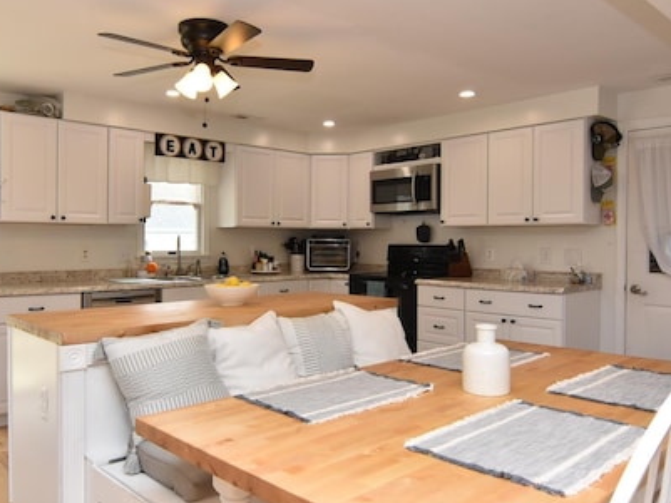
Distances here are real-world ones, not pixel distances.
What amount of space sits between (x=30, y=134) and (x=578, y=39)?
3590 mm

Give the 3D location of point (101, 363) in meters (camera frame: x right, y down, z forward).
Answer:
(-0.84, 0.40, 2.08)

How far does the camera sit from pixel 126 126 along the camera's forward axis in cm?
458

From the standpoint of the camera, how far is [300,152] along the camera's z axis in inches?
230

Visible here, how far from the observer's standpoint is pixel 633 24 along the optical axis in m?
3.05

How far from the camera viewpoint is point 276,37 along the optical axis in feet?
10.3

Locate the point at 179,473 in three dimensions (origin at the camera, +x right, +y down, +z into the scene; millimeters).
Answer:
(-481, 684, 1794)

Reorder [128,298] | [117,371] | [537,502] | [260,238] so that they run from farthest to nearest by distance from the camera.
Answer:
[260,238]
[128,298]
[117,371]
[537,502]

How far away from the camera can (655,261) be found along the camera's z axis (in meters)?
4.39

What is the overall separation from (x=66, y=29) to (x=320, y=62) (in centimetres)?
145

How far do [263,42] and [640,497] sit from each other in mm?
2694

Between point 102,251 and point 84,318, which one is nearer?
point 84,318

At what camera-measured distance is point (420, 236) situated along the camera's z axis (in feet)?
18.4

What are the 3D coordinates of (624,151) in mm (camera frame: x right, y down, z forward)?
(2110, -737, 4481)

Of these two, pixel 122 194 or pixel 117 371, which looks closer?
pixel 117 371

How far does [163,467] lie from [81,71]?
2.85 metres

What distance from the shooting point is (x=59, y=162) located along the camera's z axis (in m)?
4.23

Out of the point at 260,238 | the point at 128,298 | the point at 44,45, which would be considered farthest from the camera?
the point at 260,238

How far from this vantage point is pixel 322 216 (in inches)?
233

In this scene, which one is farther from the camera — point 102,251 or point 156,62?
point 102,251

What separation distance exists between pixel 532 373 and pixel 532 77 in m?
2.50

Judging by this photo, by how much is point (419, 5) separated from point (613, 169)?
245cm

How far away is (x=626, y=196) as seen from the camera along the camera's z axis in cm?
448
